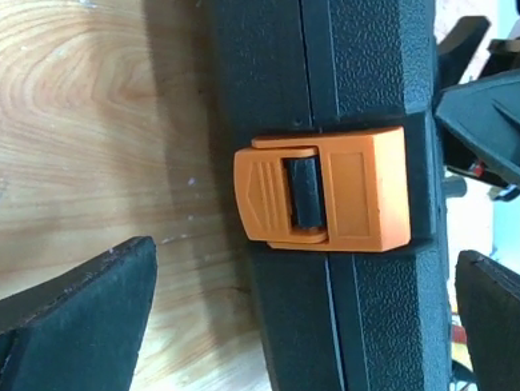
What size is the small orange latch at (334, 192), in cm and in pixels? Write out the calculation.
Actual size ≈ 5.6 cm
Opposite edges: (237, 199), (407, 188)
Size in the image = √((407 - 237)² + (199 - 188)²) = 170 px
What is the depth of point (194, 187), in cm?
20.8
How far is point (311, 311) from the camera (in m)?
0.184
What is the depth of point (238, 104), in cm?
17.5
